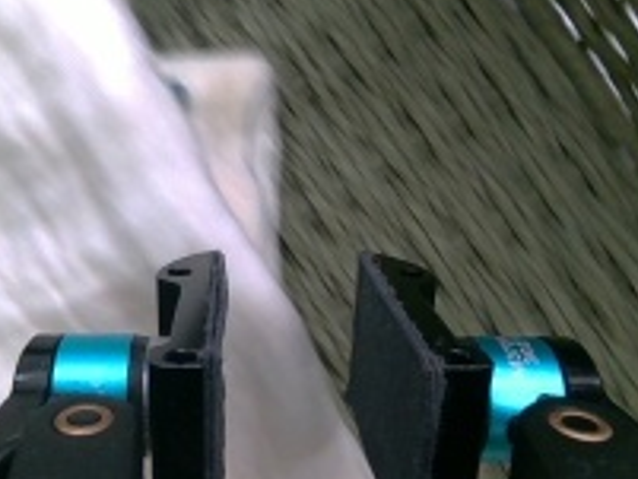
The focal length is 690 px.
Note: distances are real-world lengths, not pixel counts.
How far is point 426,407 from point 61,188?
107 millimetres

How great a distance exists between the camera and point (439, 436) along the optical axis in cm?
7.9

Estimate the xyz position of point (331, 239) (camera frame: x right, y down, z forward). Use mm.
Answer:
(2, 0, 158)

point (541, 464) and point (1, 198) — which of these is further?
point (1, 198)

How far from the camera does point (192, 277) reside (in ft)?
0.318

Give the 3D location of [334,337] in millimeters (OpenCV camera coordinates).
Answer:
(3, 22, 153)

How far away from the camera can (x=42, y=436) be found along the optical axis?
0.213ft

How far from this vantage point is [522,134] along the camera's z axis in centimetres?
16.5

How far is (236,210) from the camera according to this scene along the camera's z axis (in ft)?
0.514

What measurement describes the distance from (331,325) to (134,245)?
0.047 metres

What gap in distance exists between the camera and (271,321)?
0.150 metres

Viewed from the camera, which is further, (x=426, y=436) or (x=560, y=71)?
(x=560, y=71)

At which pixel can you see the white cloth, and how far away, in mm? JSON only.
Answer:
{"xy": [30, 217], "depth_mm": 152}

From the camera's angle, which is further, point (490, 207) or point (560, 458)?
point (490, 207)

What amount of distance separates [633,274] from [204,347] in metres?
0.113

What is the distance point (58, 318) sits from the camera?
148mm

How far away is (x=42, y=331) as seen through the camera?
0.148 m

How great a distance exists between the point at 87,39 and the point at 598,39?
4.49 inches
